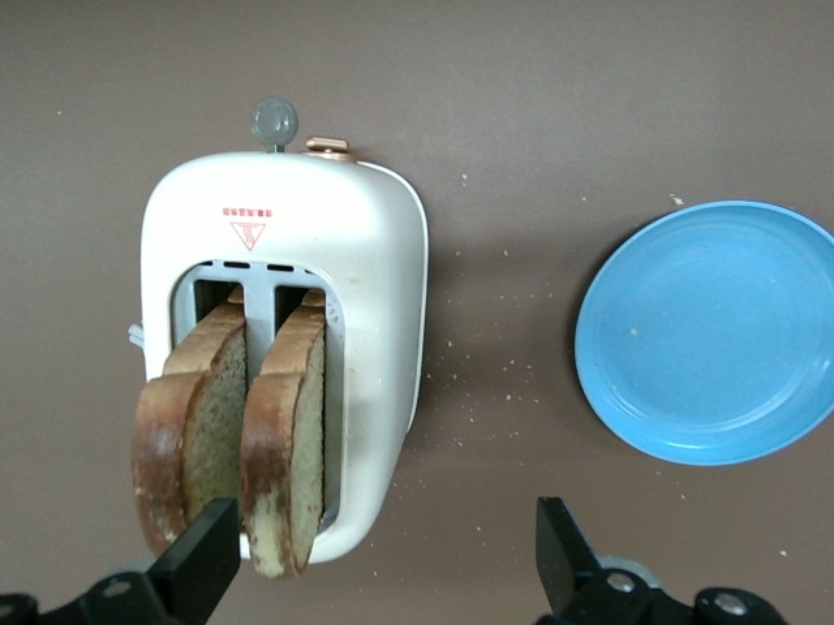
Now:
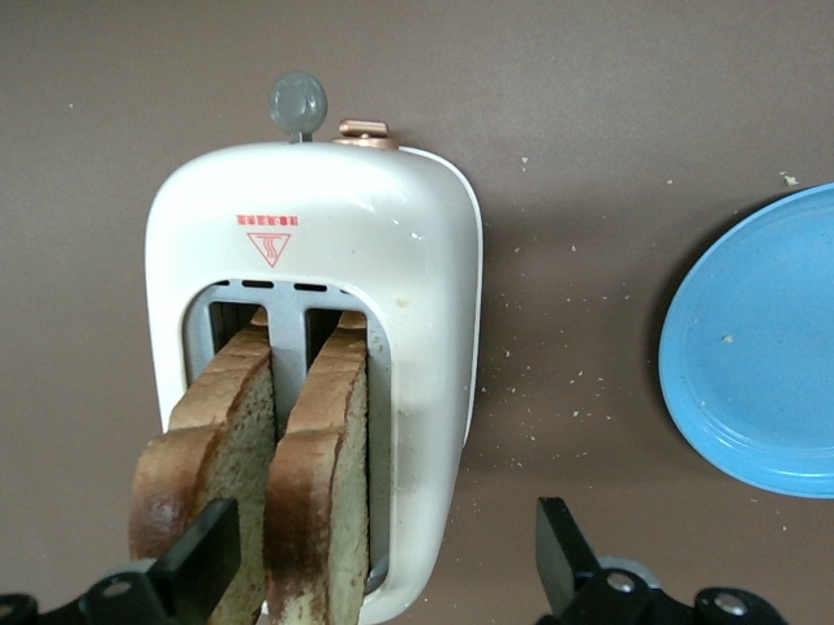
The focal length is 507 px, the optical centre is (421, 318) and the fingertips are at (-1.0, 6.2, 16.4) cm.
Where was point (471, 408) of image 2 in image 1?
[417, 390]
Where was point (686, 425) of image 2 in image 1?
[600, 406]
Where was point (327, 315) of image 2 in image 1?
[293, 294]
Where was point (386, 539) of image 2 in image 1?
[337, 484]
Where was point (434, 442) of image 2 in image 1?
[379, 396]
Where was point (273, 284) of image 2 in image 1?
[249, 265]
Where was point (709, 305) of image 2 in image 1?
[617, 303]
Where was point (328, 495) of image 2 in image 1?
[292, 416]
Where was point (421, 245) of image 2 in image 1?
[372, 235]
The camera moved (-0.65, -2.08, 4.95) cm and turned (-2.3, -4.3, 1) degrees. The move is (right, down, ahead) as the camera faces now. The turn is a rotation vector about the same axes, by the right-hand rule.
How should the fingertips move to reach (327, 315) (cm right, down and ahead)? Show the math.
In image 1: (293, 294)
Lens distortion: small
Without the rotation = (293, 294) rotated by (2.3, 4.3, -1) degrees = (332, 276)
Disparity in y = 276 - 315 = -39 px
Pixels from centre = 276 - 318 = -42 px
Depth = (focal length · move down - pixels from centre · move ahead) / disparity = (507 · (-2.08) - (-42) · 4.95) / (-39) = (-1054.56 - (-207.9)) / (-39) = -846.66 / (-39) = 21.7 cm
Right of the camera = (x - centre x) · depth / focal length = (327 - 421) · 21.7 / 507 = -4.0 cm
Down from the camera = (y - centre y) · depth / focal length = (315 - 318) · 21.7 / 507 = -0.1 cm
From the fingertips = (right, down, depth) - fingertips = (-4.0, -0.1, 21.7) - (-1.0, 6.2, 16.4) = (-3.0, -6.3, 5.3) cm
Would closing now pinch that exact spot? no
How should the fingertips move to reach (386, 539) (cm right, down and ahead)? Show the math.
In image 1: (337, 484)
Lens distortion: small
Without the rotation = (337, 484) rotated by (2.3, 4.3, -1) degrees = (379, 461)
Disparity in y = 461 - 539 = -78 px
Pixels from centre = 461 - 318 = 143 px
Depth = (focal length · move down - pixels from centre · move ahead) / disparity = (507 · (-2.08) - 143 · 4.95) / (-78) = (-1054.56 - 707.85) / (-78) = -1762.41 / (-78) = 22.6 cm
Right of the camera ≈ -1.6 cm
Down from the camera ≈ 10.0 cm
From the fingertips = (right, down, depth) - fingertips = (-1.6, 10.0, 22.6) - (-1.0, 6.2, 16.4) = (-0.6, 3.8, 6.2) cm
Would closing now pinch that exact spot? no
